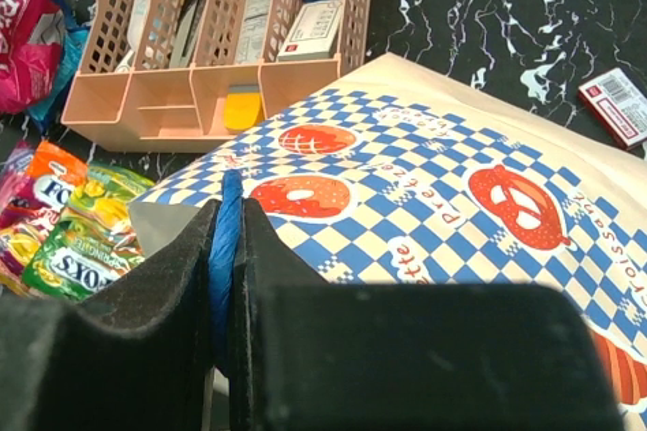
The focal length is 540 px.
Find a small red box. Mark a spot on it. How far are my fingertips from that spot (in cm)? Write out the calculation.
Where the fingertips would meet: at (228, 207), depth ≈ 14.9 cm
Small red box: at (624, 104), depth ≈ 46.7 cm
Ahead = object depth − fingertip depth = 46.7 − 14.9 = 31.8 cm
Right of the fingertips ≈ 33.0 cm
Down from the fingertips ≈ -5.4 cm
Straight-line distance = √(ahead² + right² + down²) = √(31.8² + 33.0² + (-5.4)²) = 46.1 cm
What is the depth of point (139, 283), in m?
0.088
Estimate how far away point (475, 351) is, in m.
0.032
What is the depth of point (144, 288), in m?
0.086
